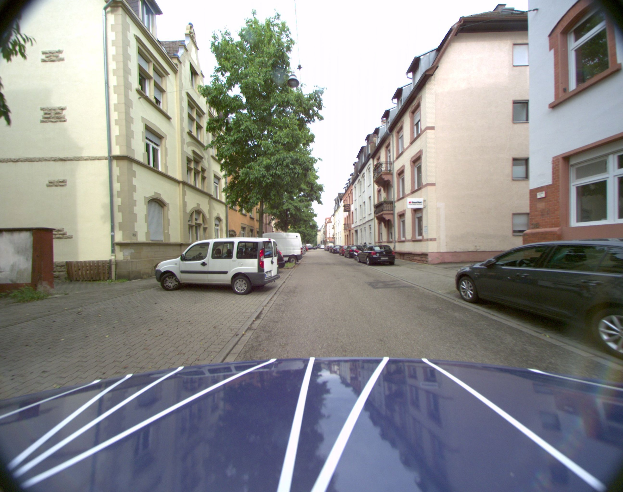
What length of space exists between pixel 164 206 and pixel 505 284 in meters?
14.2

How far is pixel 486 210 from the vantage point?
13.1 m

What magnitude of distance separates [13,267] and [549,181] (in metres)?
15.7

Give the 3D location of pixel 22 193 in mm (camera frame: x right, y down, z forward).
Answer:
(-12347, -2352, 9323)

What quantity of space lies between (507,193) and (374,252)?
8.51 m

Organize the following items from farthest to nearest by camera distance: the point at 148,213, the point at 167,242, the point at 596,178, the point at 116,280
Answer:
the point at 167,242
the point at 148,213
the point at 116,280
the point at 596,178

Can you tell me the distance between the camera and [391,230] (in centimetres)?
1978

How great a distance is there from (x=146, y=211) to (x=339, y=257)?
21061mm

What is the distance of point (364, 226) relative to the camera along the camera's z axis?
2965cm

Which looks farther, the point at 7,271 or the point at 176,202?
the point at 176,202

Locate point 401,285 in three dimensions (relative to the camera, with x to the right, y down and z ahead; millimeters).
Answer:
(3402, 1403, 8422)

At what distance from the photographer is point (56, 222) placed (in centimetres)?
938

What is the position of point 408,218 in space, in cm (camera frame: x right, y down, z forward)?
(694, -219, 1585)

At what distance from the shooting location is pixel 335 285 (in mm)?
8903

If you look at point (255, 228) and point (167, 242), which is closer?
point (167, 242)

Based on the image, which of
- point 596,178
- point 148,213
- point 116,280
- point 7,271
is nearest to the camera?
point 596,178

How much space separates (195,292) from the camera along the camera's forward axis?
308 inches

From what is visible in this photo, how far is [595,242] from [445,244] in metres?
7.90

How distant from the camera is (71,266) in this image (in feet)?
29.7

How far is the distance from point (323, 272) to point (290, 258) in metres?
5.92

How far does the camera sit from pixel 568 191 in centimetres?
605

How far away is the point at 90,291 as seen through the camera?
8098 mm

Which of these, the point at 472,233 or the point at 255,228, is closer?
the point at 472,233
